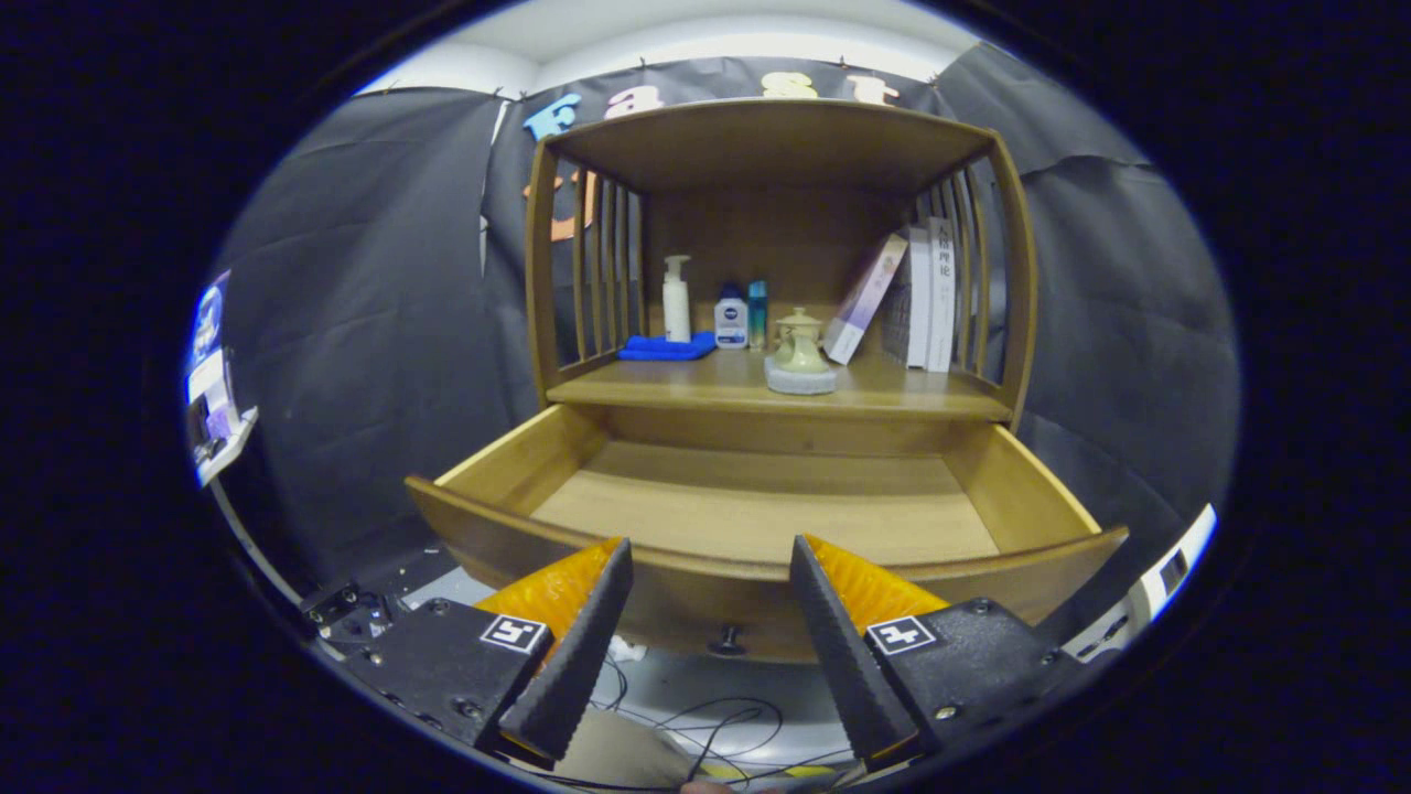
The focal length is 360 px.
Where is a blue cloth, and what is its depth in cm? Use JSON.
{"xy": [648, 349], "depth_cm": 56.1}
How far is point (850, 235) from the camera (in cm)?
55.7
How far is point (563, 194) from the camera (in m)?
0.871
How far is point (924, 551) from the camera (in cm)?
26.1
